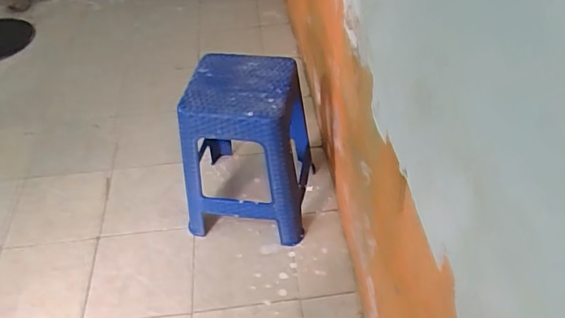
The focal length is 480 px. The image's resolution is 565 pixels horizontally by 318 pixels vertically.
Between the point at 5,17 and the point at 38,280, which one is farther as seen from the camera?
the point at 5,17

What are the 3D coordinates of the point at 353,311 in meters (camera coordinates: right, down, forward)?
(0.194, 0.419, 1.328)

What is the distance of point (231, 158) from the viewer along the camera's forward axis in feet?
5.79

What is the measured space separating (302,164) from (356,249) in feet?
1.45

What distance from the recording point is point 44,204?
166.1cm

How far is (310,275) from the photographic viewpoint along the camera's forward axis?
4.644ft

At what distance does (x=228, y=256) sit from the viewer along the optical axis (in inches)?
57.56

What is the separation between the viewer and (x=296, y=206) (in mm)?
1420

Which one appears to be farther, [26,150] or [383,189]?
[26,150]

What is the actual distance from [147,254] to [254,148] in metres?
0.54

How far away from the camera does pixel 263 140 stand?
4.101 feet

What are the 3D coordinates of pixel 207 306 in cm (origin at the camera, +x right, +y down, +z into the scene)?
(-21.1, 41.2, 135.8)

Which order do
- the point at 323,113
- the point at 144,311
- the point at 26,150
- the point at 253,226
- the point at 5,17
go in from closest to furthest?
1. the point at 144,311
2. the point at 253,226
3. the point at 323,113
4. the point at 26,150
5. the point at 5,17

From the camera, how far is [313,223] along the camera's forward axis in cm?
154.3

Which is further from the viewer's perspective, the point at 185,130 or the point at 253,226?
the point at 253,226

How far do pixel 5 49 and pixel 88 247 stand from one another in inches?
56.46

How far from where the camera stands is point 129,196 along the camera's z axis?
166.0 cm

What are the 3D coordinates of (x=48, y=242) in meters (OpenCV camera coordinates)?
(-0.757, 0.271, 1.565)

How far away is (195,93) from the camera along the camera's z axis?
4.291 feet

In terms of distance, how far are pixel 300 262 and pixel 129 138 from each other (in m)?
0.93

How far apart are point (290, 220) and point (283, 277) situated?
16.7cm

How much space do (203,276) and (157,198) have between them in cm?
36.3

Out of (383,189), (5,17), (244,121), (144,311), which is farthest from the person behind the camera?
(5,17)
